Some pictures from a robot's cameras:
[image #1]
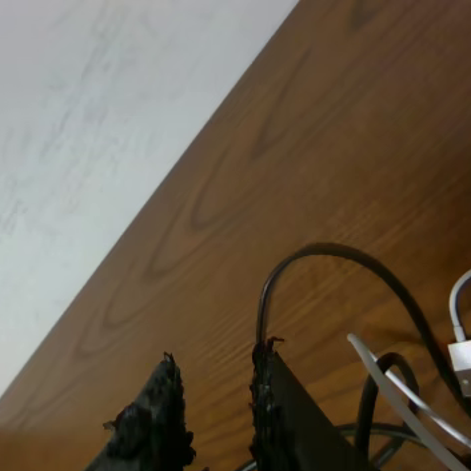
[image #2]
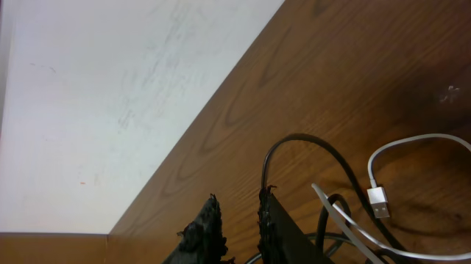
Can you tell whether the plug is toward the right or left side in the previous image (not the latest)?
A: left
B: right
B: right
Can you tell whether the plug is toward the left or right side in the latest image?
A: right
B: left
A: right
